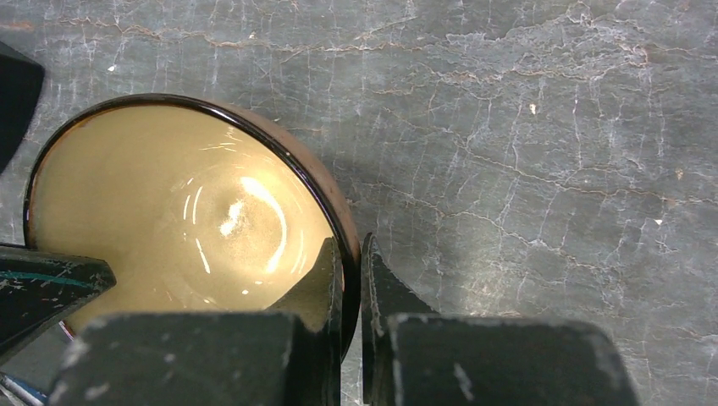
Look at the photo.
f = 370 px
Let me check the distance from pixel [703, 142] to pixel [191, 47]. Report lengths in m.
0.28 meters

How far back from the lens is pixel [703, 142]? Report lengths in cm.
17 centimeters

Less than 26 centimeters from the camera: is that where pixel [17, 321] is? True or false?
True

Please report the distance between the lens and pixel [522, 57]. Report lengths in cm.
19 centimeters

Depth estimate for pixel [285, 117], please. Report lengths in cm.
22 centimeters

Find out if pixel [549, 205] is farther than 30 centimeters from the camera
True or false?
False

